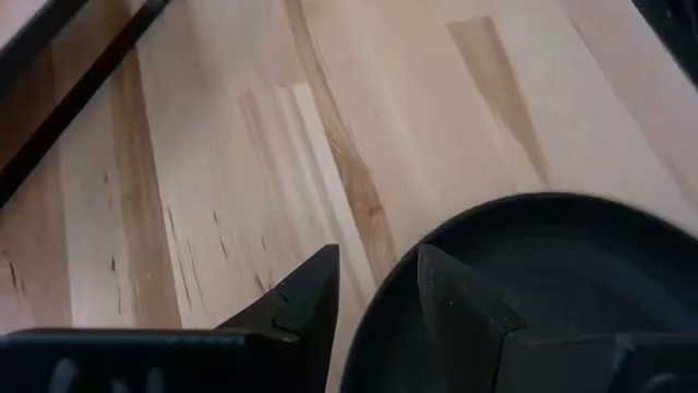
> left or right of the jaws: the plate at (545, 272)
right
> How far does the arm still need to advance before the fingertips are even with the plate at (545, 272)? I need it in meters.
0.054 meters
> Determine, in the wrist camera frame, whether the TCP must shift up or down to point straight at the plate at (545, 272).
down
